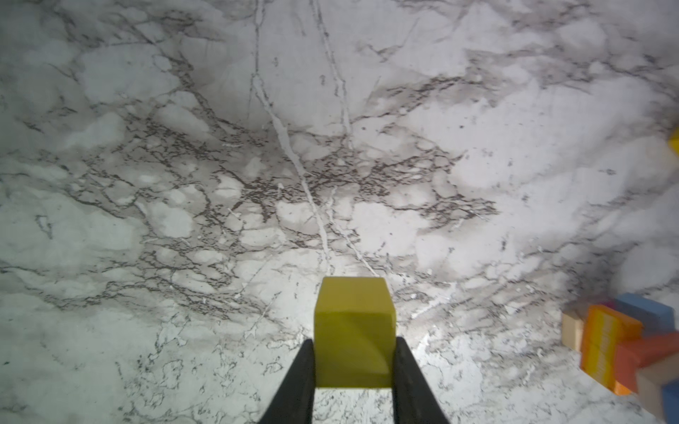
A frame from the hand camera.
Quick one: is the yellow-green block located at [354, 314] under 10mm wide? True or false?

False

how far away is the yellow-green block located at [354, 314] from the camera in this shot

About 85mm.

